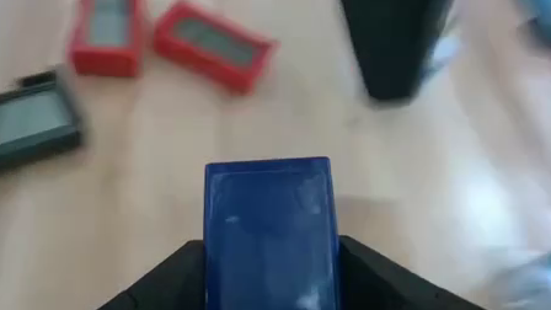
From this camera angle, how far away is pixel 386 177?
0.717 feet

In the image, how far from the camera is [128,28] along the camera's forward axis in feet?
0.692

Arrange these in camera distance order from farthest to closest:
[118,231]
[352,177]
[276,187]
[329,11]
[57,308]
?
[329,11] > [352,177] > [118,231] > [57,308] > [276,187]

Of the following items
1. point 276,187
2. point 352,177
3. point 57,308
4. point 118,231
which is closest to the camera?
point 276,187

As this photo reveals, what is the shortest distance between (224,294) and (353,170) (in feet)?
0.450

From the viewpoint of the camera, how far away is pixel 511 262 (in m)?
0.210

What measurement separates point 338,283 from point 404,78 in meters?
0.052

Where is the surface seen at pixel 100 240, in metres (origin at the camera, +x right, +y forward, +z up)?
(-0.072, 0.155, -0.035)

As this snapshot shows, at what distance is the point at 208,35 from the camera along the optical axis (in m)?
0.225

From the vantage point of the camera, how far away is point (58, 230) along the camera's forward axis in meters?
0.152

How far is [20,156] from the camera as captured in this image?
0.512ft

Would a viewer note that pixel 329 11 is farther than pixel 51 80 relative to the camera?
Yes

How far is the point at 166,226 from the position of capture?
0.548ft

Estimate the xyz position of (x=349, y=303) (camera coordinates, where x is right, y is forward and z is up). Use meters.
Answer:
(0.017, 0.091, -0.034)

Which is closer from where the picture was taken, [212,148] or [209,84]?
[212,148]

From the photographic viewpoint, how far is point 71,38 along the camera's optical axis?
19.4 centimetres

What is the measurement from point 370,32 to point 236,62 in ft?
0.386

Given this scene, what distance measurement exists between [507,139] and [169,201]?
21.4 centimetres

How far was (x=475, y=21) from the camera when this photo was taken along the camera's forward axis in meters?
0.336

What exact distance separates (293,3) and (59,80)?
6.67 inches

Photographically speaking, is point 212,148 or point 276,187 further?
point 212,148

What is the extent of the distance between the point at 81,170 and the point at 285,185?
11.0 centimetres

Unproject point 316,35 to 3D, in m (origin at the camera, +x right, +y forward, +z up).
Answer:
(0.026, 0.271, 0.078)
